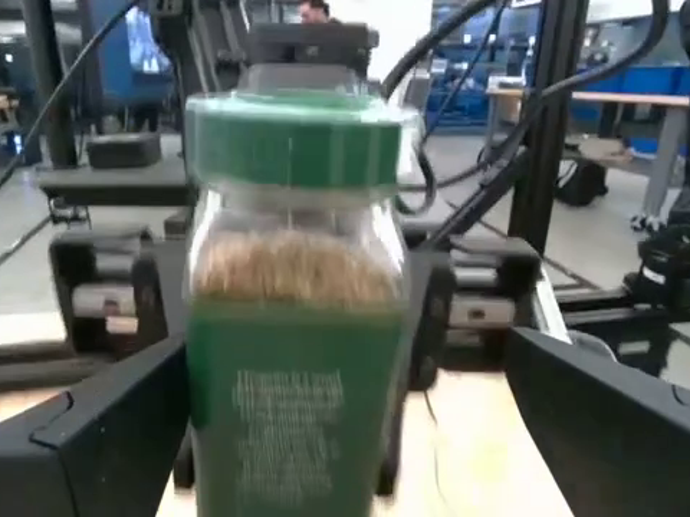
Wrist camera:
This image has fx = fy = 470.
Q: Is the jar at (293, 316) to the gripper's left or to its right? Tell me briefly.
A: Relative to the end effector, the jar at (293, 316) falls on the left.
